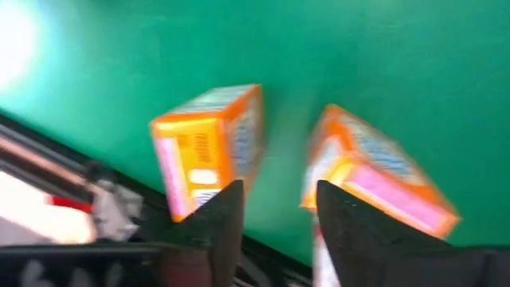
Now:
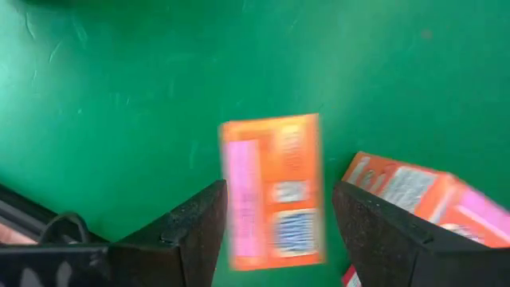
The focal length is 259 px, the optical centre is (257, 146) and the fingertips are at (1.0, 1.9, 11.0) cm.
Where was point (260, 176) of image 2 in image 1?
[181, 164]
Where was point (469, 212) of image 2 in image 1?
[359, 187]
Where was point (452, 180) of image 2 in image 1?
[349, 160]
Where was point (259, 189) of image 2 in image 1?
[182, 172]
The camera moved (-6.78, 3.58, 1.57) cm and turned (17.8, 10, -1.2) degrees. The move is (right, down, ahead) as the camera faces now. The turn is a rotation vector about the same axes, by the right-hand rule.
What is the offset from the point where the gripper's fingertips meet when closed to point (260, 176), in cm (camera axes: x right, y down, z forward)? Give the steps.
Match in image 1: (181, 164)
Lens distortion: small
Without the rotation = (181, 164) rotated by (-17.8, -10, 1.2) degrees = (119, 252)
Shift in x = 119 − 260 = -141 px
Pixels from centre = 119 − 257 = -138 px
Depth = (focal length × move right − pixels from centre × move ahead) ÷ shift = (259 × (-6.78) − (-138) × 1.57) ÷ (-141) = (-1756.02 − (-216.66)) ÷ (-141) = -1539.36 ÷ (-141) = 10.9 cm
Right of the camera = (x − centre x) × depth ÷ focal length = (260 − 257) × 10.9 ÷ 259 = 0.1 cm
Down from the camera = (y − centre y) × depth ÷ focal length = (176 − 146) × 10.9 ÷ 259 = 1.3 cm
Offset = (right, down, depth) − fingertips = (0.1, 1.3, 10.9) − (1.0, 1.9, 11.0) = (-0.9, -0.6, -0.1) cm
If I closed now, would that point be between the fingertips? yes
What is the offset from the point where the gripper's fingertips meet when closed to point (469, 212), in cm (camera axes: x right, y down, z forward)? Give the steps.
Match in image 1: (359, 187)
Lens distortion: small
Without the rotation = (359, 187) rotated by (-17.8, -10, 1.2) degrees = (315, 274)
Shift in x = 315 − 469 = -154 px
Pixels from centre = 315 − 257 = 58 px
Depth = (focal length × move right − pixels from centre × move ahead) ÷ shift = (259 × (-6.78) − 58 × 1.57) ÷ (-154) = (-1756.02 − 91.06) ÷ (-154) = -1847.08 ÷ (-154) = 12.0 cm
Right of the camera ≈ 10.0 cm
Down from the camera ≈ 3.1 cm
Offset = (right, down, depth) − fingertips = (10.0, 3.1, 12.0) − (1.0, 1.9, 11.0) = (9.0, 1.2, 1.0) cm
If I closed now, would that point be between the fingertips? no
